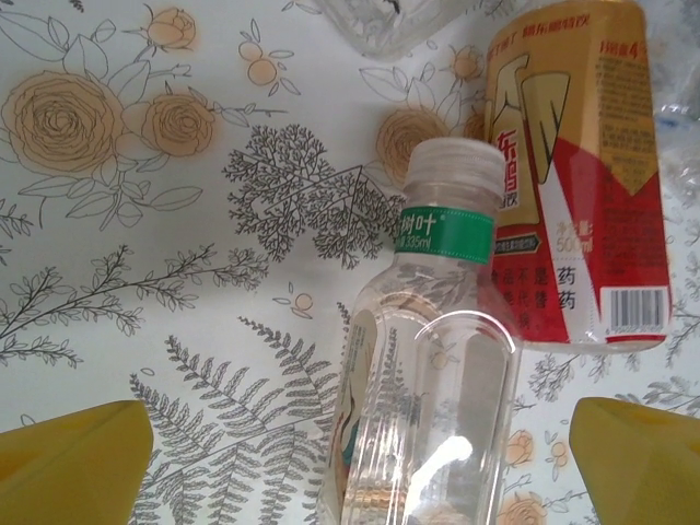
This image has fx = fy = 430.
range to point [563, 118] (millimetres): 164
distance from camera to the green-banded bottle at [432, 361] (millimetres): 143
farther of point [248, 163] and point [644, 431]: point [248, 163]
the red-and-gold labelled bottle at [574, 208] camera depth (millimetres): 159
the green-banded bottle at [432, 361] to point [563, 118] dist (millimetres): 106
